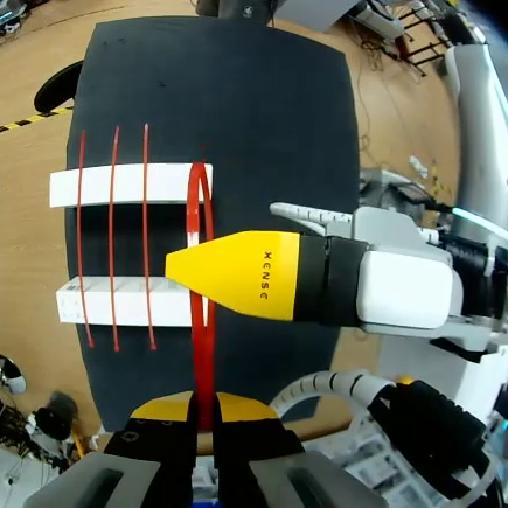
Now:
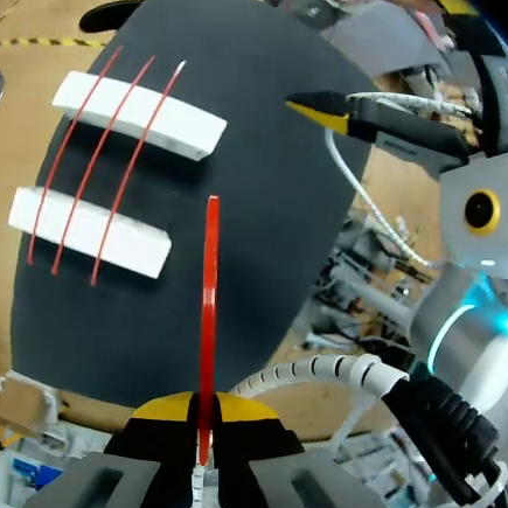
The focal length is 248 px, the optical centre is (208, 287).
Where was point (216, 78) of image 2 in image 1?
[185, 116]
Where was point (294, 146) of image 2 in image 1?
[285, 149]
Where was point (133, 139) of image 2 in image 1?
[137, 205]
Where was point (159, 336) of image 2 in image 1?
[226, 365]
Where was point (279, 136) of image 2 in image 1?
[266, 145]
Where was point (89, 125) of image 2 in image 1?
[93, 206]
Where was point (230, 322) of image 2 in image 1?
[286, 332]
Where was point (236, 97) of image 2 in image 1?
[211, 126]
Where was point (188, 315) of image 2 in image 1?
[246, 339]
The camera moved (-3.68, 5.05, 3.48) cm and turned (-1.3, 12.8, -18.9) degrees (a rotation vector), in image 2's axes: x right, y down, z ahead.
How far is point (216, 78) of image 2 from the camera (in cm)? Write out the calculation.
In image 1: (185, 116)
Lens distortion: too large to triangulate
Depth ≈ 37.5 cm
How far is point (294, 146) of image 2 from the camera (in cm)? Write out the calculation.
In image 1: (285, 149)
Lens distortion: too large to triangulate
Depth ≈ 46.6 cm
